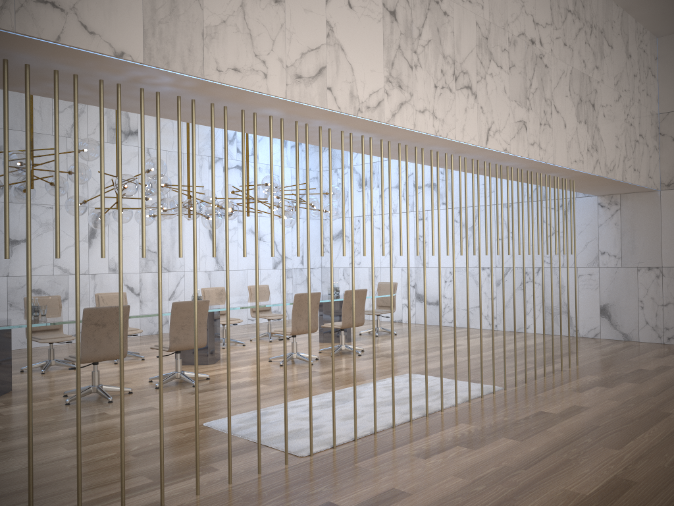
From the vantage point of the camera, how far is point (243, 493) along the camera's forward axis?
11.9 feet

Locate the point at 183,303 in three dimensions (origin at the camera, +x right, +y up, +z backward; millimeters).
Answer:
(-1761, -580, -6718)

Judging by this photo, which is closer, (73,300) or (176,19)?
(176,19)

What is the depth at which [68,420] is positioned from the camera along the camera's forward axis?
5.37m

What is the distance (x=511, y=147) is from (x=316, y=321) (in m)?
3.74

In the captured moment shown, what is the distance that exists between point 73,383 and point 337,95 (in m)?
5.05

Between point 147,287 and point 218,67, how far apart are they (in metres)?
8.96

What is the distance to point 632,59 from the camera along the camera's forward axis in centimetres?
869

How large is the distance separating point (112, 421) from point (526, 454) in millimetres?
3580

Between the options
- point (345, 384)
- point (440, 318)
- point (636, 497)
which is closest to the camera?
point (636, 497)

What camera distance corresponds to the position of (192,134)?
3.63m

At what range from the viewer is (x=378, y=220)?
1376 cm

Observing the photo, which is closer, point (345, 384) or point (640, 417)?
point (640, 417)

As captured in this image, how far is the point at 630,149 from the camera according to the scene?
8530mm

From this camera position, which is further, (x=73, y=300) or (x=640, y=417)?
(x=73, y=300)

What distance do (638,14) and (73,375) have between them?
30.9 feet

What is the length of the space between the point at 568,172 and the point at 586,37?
1.74m

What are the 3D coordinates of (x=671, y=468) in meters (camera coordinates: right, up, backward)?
(2.26, -1.45, -3.94)

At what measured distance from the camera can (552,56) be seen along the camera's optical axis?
6.72 m

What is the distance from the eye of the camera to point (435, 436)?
472 centimetres

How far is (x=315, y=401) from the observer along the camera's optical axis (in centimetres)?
586

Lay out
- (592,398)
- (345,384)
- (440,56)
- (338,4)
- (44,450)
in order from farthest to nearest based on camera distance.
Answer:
(345,384)
(592,398)
(440,56)
(44,450)
(338,4)

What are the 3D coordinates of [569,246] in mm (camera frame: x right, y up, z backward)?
(4218, 125, -10581)
